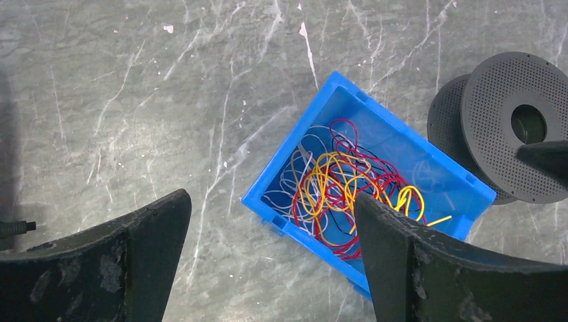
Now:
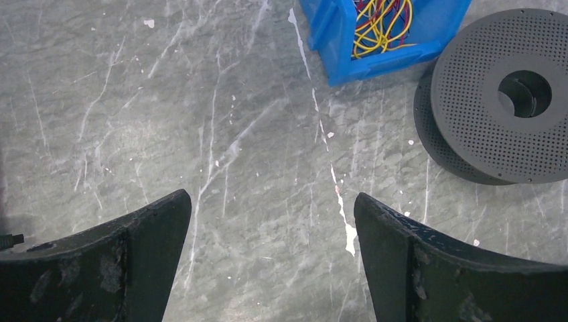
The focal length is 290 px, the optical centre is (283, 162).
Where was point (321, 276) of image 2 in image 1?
[321, 279]
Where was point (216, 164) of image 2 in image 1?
[224, 164]
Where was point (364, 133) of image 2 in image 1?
hidden
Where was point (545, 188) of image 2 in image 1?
[539, 206]
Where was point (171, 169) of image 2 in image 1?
[181, 167]
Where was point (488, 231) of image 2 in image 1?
[484, 243]
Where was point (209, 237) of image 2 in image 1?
[214, 235]
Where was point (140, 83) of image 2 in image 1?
[156, 84]
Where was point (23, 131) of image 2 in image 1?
[43, 123]
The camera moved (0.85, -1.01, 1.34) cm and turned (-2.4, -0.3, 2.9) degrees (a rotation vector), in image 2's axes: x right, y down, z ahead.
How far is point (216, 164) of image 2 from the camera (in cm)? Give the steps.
Match in image 1: (224, 164)
Lens distortion: small
Without the rotation = (224, 164) rotated by (2.4, 0.3, -2.9) degrees = (225, 155)
Disparity in x = 225 − 216 = 9 px, too small to triangulate
Depth by eye ≈ 34.0 cm
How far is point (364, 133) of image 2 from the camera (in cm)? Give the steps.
Match in image 1: hidden, so can't triangulate
Depth by eye ≈ 37.7 cm
